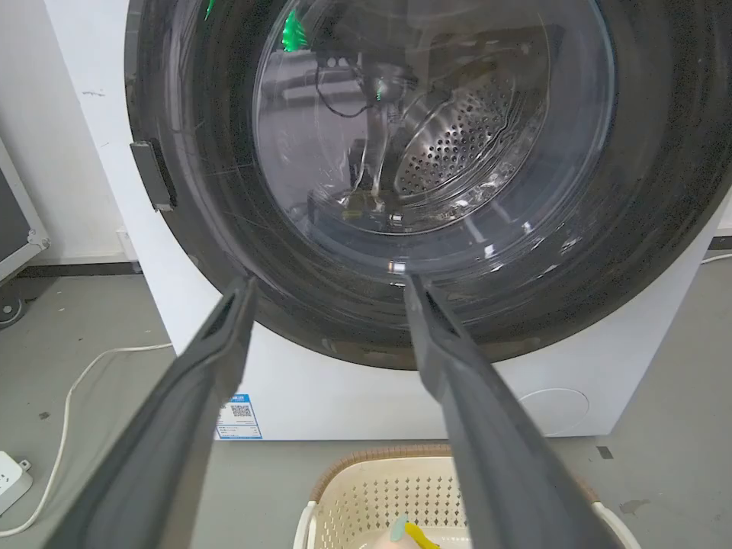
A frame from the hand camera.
farther from lens, the caster located at (4, 309) or the spot at pixel (355, 134) - the caster located at (4, 309)
nearer of the spot at pixel (499, 51) and the spot at pixel (505, 202) - the spot at pixel (499, 51)
the spot at pixel (707, 206) z distance from camera - 12.3 inches
nearer the camera, the spot at pixel (232, 412) or the spot at pixel (470, 134) - the spot at pixel (470, 134)
the spot at pixel (499, 51) ↔ the caster located at (4, 309) distance - 48.3 inches
